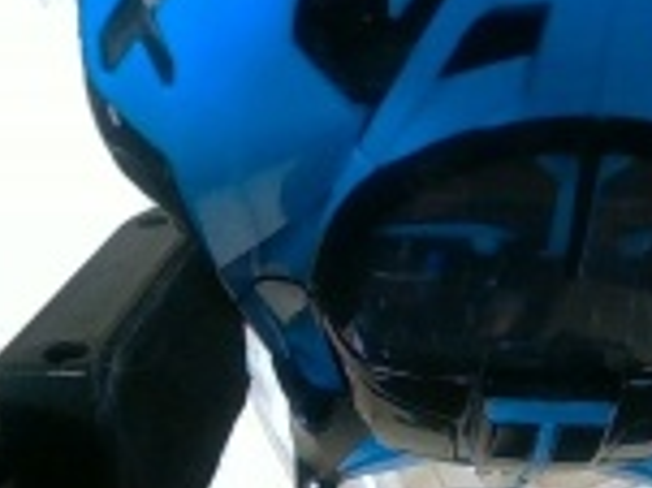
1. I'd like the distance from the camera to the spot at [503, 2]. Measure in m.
0.048 m
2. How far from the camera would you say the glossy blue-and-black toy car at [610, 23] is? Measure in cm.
4.8 cm
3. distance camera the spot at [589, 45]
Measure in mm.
49 mm
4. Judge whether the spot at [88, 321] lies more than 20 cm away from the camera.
no
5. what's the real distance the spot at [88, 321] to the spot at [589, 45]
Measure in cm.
4.7 cm
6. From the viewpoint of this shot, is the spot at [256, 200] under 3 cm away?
no
